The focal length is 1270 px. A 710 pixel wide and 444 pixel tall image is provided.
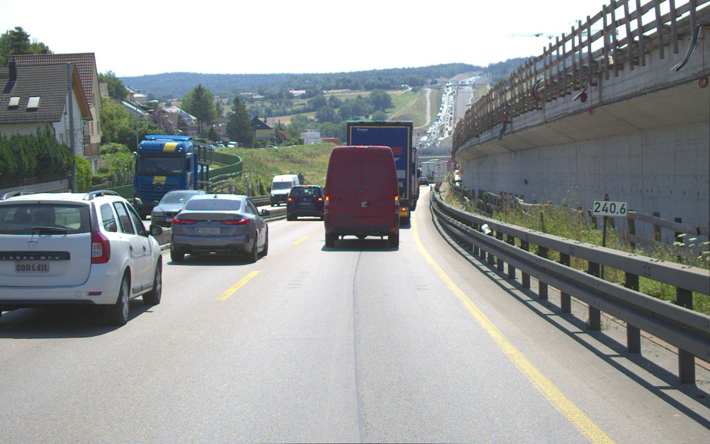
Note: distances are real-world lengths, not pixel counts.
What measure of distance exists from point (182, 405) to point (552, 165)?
41.7 m

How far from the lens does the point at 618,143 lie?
116 ft

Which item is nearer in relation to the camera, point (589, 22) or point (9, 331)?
point (9, 331)

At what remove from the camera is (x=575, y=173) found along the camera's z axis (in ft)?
144

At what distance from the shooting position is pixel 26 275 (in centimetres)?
1320

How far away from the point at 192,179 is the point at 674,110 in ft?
116

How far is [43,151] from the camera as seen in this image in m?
77.6

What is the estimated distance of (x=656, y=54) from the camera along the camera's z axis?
25.2 metres

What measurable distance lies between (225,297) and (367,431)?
34.5 ft

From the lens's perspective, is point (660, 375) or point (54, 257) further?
point (54, 257)

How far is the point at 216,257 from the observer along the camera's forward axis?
92.0 ft

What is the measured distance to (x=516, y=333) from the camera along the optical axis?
14.1 m

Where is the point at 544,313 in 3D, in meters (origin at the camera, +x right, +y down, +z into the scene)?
(2.50, 1.24, 16.45)

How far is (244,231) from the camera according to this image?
2552cm

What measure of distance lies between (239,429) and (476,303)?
9.76m

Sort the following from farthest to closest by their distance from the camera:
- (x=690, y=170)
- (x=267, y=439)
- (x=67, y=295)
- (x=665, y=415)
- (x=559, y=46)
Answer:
(x=559, y=46)
(x=690, y=170)
(x=67, y=295)
(x=665, y=415)
(x=267, y=439)

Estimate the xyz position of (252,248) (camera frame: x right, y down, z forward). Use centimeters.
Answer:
(-202, 62, 2566)

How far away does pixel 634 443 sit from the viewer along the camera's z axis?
8002mm

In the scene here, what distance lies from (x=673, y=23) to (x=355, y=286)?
8.09 meters

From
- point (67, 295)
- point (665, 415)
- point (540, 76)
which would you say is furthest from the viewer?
point (540, 76)

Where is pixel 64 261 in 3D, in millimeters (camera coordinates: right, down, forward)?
(-3001, 458, 13176)

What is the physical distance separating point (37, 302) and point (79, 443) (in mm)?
5576

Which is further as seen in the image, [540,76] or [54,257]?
[540,76]
